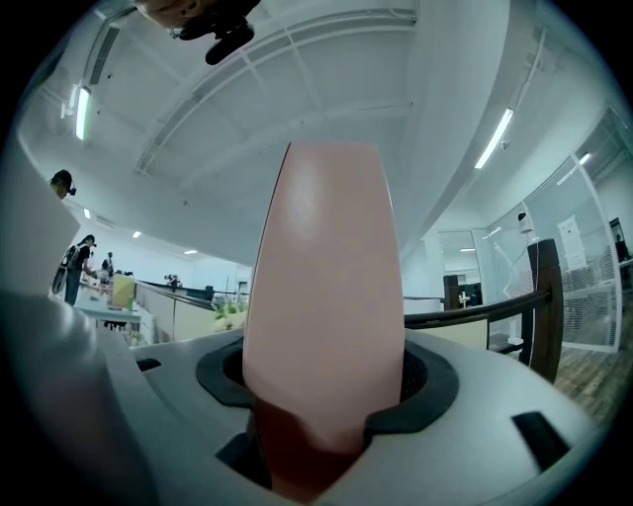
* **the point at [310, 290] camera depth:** 6.1 centimeters
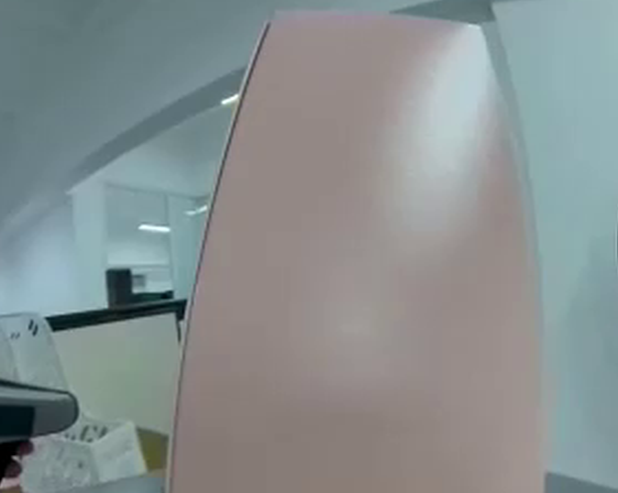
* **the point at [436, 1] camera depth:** 123.7 centimeters
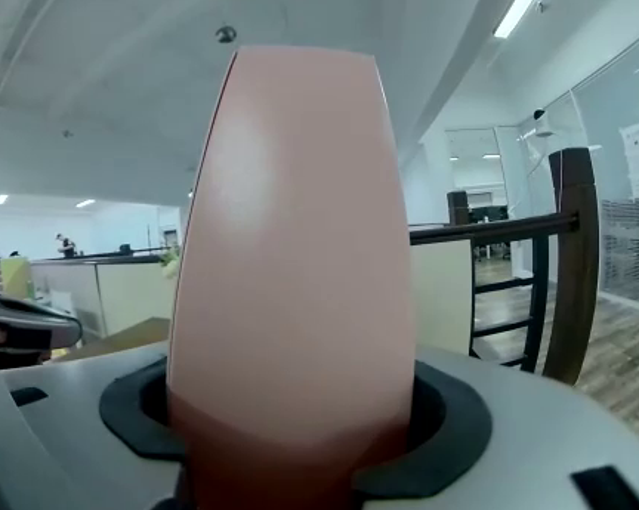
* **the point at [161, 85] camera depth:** 218.3 centimeters
